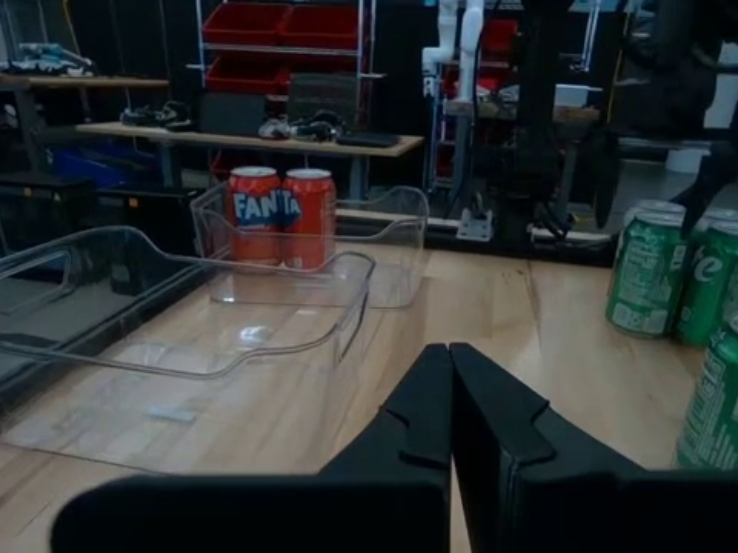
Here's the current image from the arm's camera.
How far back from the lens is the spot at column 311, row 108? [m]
3.40 meters
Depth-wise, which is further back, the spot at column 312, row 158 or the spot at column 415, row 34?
the spot at column 415, row 34
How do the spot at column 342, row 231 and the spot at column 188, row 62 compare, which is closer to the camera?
the spot at column 342, row 231
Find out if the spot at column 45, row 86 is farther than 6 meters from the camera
no
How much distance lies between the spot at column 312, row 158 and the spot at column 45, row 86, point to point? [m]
1.80 meters
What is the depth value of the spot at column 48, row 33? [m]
4.31 meters
